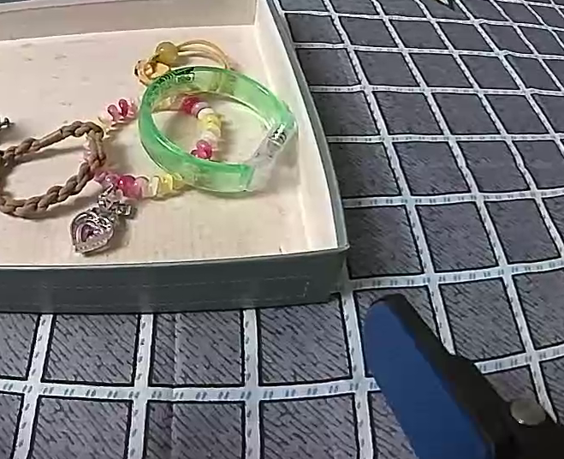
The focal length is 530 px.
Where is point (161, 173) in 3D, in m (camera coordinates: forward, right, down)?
(0.234, -0.055, -0.025)

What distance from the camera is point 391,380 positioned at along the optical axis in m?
0.105

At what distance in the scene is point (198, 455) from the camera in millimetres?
165

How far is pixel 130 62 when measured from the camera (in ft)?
0.945

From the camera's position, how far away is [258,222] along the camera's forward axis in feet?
0.747

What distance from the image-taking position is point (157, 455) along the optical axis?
0.163 metres

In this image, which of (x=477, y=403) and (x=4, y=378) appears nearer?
(x=477, y=403)

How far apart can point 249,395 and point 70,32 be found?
0.255 metres

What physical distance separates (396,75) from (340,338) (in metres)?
0.180

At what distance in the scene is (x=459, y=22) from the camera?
366 mm

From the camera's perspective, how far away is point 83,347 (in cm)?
18.2

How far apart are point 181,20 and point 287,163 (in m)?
0.138

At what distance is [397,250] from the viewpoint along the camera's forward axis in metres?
0.227

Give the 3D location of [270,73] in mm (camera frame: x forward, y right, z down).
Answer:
(293, -5, -88)

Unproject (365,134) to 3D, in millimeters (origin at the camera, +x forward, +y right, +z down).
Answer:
(274, 45, -48)

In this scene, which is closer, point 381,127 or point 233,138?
point 233,138

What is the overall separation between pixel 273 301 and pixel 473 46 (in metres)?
0.256

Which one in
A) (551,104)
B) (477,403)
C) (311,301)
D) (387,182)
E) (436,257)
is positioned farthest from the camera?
(551,104)

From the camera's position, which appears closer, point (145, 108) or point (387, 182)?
point (145, 108)

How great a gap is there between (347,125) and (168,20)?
138mm

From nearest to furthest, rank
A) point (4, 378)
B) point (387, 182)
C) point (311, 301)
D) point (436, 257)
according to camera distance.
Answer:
point (4, 378), point (311, 301), point (436, 257), point (387, 182)

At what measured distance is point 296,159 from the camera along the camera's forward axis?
246 millimetres
